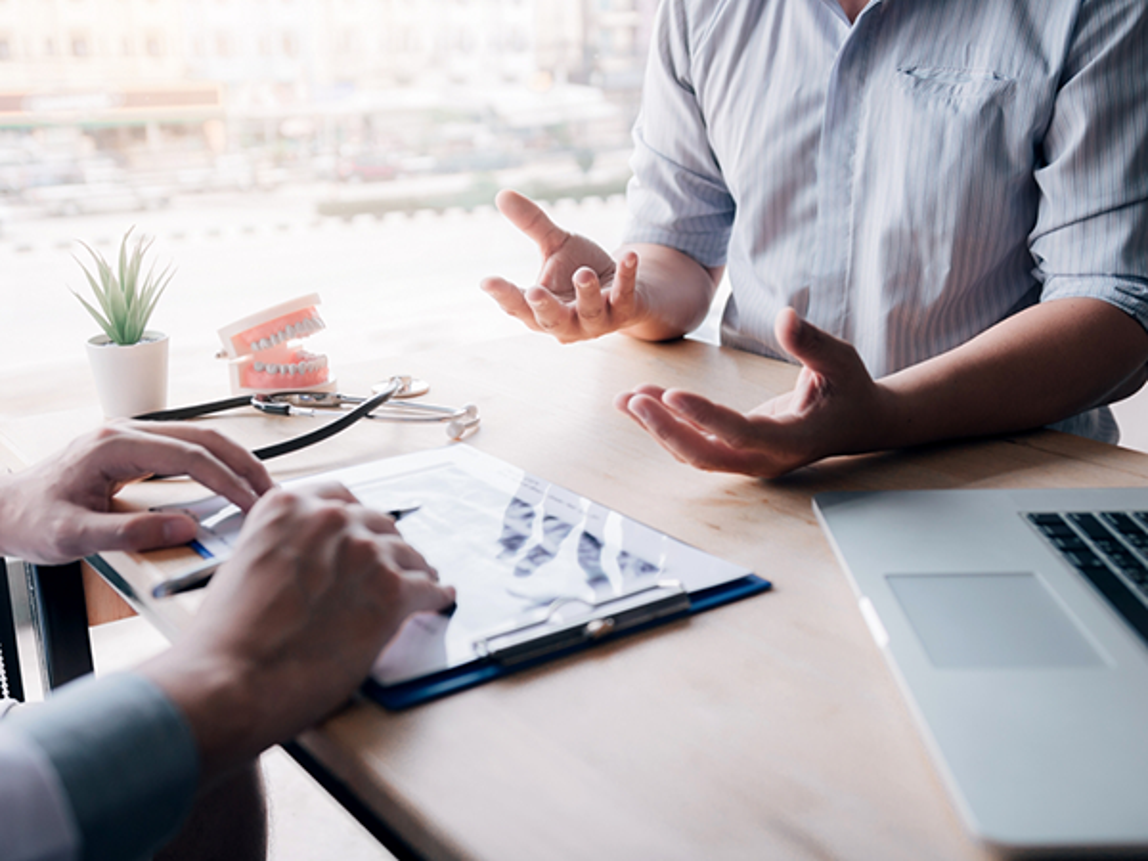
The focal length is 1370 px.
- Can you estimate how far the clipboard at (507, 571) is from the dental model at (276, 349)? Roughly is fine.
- Around 38 cm.
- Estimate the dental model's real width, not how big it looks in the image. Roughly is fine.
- Around 6 cm.
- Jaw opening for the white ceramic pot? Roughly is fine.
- Around 5 cm.
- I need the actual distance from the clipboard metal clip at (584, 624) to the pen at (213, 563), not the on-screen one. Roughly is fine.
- Around 21 cm.
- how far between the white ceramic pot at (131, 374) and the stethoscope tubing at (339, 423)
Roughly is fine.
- Around 18 cm.
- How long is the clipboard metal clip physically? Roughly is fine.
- Around 11 cm.
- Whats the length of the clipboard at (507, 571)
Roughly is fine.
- Around 31 cm.
